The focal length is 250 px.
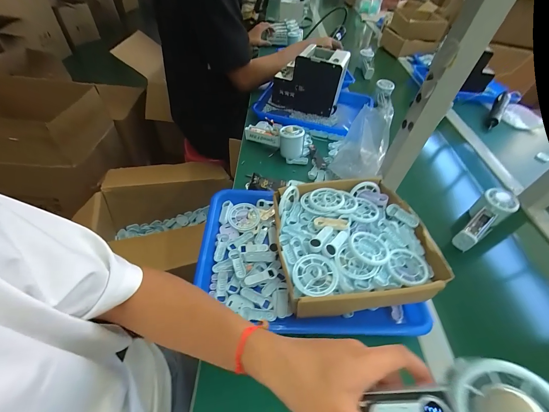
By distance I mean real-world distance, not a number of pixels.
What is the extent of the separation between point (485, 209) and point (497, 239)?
0.777ft

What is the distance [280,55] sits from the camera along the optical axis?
738 mm

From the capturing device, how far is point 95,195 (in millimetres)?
723

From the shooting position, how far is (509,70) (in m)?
1.119

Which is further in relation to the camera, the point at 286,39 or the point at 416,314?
the point at 286,39

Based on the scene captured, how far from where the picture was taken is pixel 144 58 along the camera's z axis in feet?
3.620

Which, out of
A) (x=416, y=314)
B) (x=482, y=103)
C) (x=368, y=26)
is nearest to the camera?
(x=416, y=314)

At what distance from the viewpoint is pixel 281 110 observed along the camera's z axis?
0.752 m

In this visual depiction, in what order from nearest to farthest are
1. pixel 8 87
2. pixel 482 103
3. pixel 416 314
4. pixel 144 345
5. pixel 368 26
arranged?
pixel 416 314 < pixel 144 345 < pixel 482 103 < pixel 8 87 < pixel 368 26

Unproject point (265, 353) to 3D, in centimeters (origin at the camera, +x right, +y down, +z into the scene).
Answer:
(-0.8, 12.3, 20.8)

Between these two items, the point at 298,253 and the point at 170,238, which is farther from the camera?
the point at 170,238

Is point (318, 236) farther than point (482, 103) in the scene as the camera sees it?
No

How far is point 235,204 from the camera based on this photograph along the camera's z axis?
1.567 ft

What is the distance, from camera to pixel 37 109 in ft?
3.302

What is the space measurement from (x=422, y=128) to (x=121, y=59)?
124.5cm

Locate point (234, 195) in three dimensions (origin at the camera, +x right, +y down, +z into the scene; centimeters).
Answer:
(-7.8, -2.0, 48.4)

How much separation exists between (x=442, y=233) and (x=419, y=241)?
29.3 cm

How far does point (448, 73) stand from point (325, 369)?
1.302ft

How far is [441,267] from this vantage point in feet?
1.078

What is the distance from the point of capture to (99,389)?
245mm

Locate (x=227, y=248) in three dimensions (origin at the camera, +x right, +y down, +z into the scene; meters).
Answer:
(-0.078, 0.071, 0.419)

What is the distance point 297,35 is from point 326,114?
0.610 meters

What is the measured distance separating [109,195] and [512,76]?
1.715 meters
